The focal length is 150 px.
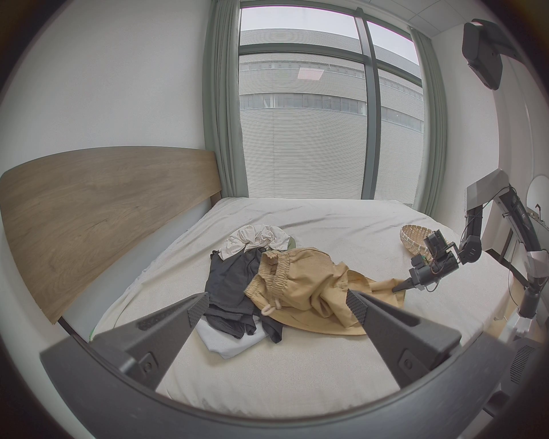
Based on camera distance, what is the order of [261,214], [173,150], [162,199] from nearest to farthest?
[162,199] < [173,150] < [261,214]

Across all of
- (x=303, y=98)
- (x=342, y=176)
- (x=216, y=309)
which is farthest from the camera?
(x=342, y=176)

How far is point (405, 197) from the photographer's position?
1468mm

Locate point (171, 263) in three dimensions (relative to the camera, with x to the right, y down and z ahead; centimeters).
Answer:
(-40.9, 17.1, 50.2)

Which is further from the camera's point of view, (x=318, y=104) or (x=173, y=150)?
(x=318, y=104)

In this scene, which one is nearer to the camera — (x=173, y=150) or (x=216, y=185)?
(x=173, y=150)

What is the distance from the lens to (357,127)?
1.318 metres

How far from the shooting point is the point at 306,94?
1201mm

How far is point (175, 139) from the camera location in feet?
2.540

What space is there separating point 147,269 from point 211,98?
4.719 ft

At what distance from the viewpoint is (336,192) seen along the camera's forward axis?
5.140 feet

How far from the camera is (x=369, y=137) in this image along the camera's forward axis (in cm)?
131.2

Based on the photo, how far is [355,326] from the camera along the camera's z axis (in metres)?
0.288

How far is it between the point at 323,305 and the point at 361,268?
0.299 m

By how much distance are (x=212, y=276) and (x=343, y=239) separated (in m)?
0.606

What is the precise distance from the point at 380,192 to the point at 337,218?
100.6 cm

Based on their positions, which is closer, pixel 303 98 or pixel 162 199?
pixel 162 199

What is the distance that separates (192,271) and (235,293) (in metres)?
0.232

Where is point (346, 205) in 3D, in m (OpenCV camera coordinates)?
(0.619, -0.122, 1.207)

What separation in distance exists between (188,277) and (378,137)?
1.909 m

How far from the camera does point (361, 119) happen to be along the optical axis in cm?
128.1

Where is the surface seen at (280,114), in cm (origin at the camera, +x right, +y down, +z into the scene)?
(5.5, -104.9, 128.3)

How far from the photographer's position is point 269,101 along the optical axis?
4.059 ft
